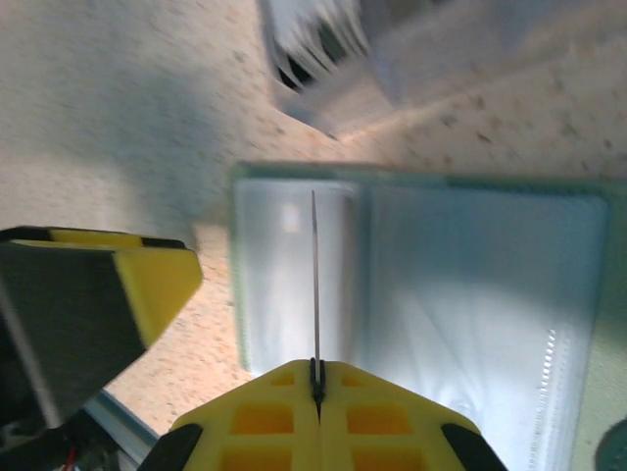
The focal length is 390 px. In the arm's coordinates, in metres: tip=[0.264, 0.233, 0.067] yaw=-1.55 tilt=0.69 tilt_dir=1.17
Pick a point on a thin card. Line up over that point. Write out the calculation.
Thin card: at (313, 276)
Spot straight below the gripper: (410, 314)
Error right in the image ≈ -0.042 m
Error up in the image ≈ 0.007 m
Image right, in the arm's axes = (cos(yaw), sin(yaw)) = (cos(-1.55), sin(-1.55)) = (0.021, -1.000)
Image up, in the arm's axes = (-sin(yaw), cos(yaw)) = (1.000, 0.021)
Move = error right * image right + error up * image up = -0.042 * (0.021, -1.000) + 0.007 * (1.000, 0.021) = (0.006, 0.042) m
Goal = tip + move = (0.264, 0.233) + (0.006, 0.042) = (0.270, 0.275) m
Length of the move = sqrt(0.006^2 + 0.042^2) = 0.042 m
Already lined up (within 0.02 m)? 0.042 >= 0.02, so no
